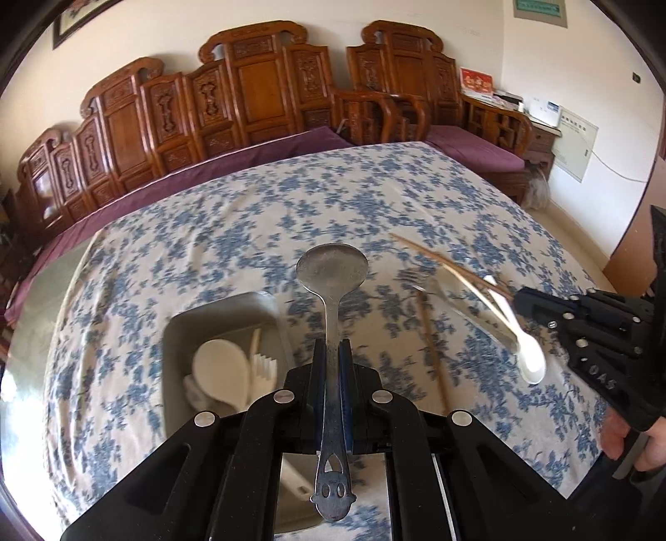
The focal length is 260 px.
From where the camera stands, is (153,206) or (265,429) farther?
(153,206)

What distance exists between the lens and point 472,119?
109.9 centimetres

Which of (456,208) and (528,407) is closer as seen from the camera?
(528,407)

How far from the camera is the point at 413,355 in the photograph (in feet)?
0.790

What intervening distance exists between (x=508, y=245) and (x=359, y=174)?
0.326 meters

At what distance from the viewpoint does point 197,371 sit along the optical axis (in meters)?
0.207

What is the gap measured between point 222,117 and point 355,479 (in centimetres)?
130.8

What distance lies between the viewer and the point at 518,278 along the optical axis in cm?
29.6

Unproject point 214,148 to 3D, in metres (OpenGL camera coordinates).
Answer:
(-0.556, 0.634, -0.994)

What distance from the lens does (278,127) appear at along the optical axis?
1031 mm

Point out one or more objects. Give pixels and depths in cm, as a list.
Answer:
- grey bin [179, 333]: 22.6 cm
- metal fork [421, 283]: 30.1 cm

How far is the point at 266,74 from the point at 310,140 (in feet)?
1.393

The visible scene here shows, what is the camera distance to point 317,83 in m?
0.954

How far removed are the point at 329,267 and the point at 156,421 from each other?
0.246 meters

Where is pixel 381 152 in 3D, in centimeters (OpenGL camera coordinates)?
(12.5, 33.3, -58.4)

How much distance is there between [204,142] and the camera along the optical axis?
95.8cm

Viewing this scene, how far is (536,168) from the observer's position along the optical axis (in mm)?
1131

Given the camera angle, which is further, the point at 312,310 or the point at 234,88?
the point at 234,88
